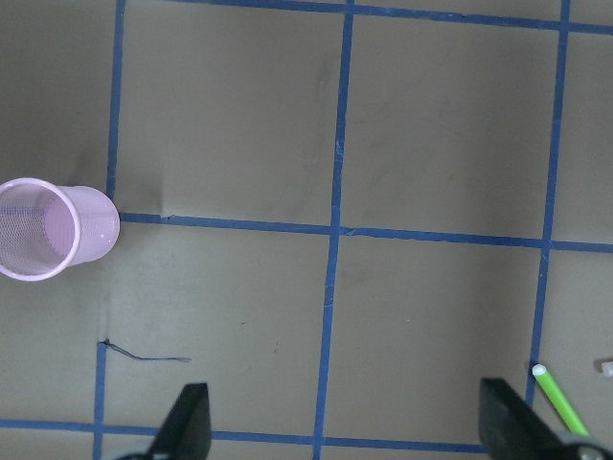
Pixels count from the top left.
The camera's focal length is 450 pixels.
the point at (330,319) depth estimate ... 49.7 centimeters
the point at (413,361) depth estimate ... 50.2 centimeters
the point at (453,257) depth estimate ... 49.7 centimeters
the point at (357,126) depth estimate ... 48.6 centimeters
the point at (348,84) depth estimate ... 48.3 centimeters
